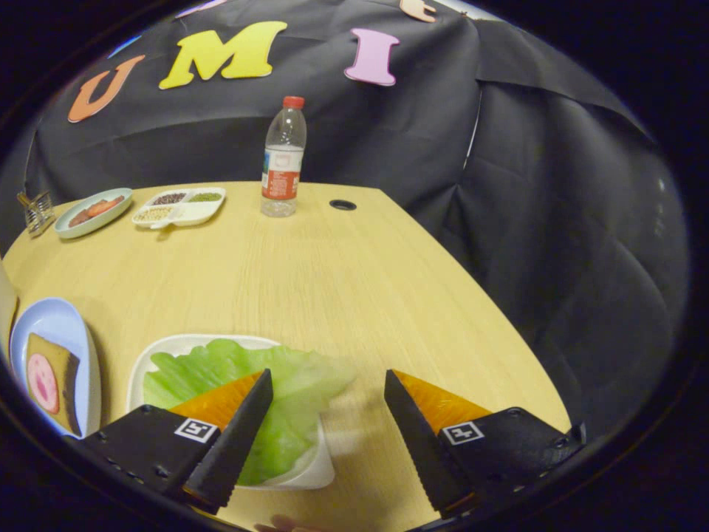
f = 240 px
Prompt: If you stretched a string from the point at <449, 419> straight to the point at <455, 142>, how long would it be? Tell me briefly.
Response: They're about 87.7 cm apart.

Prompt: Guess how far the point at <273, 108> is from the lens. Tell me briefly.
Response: Depth: 49.6 cm.

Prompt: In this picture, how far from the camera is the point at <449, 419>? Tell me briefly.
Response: Its depth is about 7.8 cm.

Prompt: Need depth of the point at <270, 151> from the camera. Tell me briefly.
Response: Its depth is about 31.0 cm.

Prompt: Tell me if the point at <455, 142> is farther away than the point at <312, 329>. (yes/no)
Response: yes

